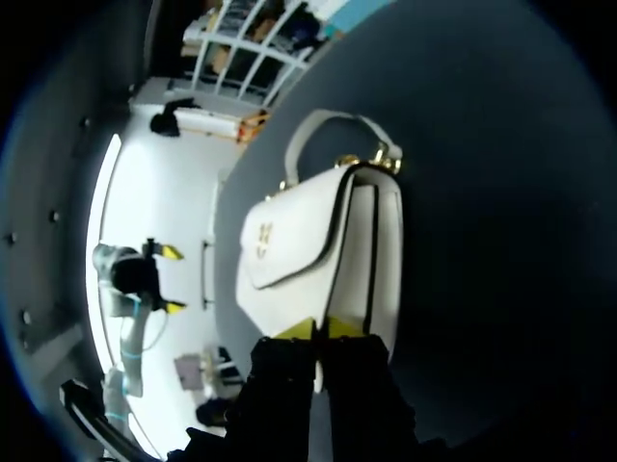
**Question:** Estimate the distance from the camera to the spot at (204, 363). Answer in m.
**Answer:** 2.15 meters

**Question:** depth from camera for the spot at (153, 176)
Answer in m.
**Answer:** 1.96 meters

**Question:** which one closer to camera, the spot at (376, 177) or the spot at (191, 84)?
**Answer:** The spot at (376, 177)

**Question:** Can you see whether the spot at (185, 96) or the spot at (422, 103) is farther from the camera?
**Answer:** The spot at (185, 96)

